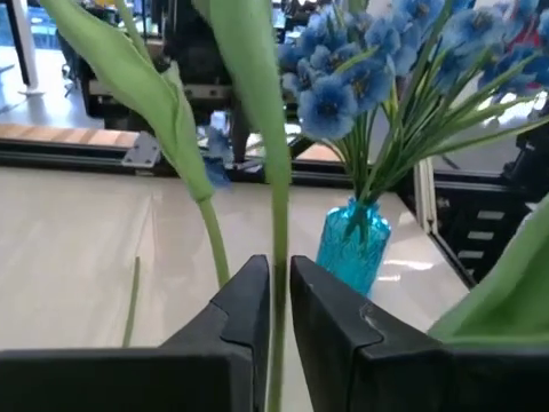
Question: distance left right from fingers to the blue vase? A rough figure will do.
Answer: right: 0.10 metres

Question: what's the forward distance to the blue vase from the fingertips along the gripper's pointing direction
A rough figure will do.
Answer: 0.23 metres

